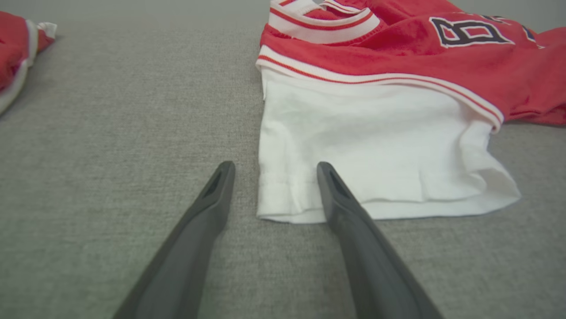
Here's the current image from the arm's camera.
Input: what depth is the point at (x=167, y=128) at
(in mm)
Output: That's 124 millimeters.
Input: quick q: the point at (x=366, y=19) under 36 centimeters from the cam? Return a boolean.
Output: true
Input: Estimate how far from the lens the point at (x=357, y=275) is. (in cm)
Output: Maybe 6.3 centimeters.
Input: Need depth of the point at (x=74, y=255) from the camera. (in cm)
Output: Estimated at 8.1 centimeters.
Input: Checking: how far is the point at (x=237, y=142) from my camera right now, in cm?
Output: Estimated at 12.0 centimeters.
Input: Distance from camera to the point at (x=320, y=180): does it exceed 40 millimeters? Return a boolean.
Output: true
